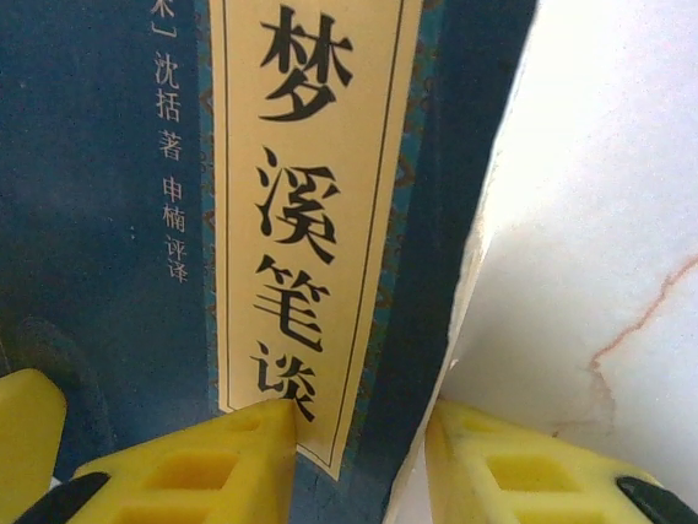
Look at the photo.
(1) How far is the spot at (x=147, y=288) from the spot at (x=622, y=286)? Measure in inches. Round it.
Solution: That's roughly 3 in.
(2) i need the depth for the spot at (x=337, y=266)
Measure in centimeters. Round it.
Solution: I'd say 7 cm.
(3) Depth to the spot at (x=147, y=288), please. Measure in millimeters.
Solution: That's 98 mm.
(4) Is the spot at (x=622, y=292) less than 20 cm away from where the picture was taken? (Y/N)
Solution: Y.
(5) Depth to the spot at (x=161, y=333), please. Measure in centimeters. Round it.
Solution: It's 10 cm away.
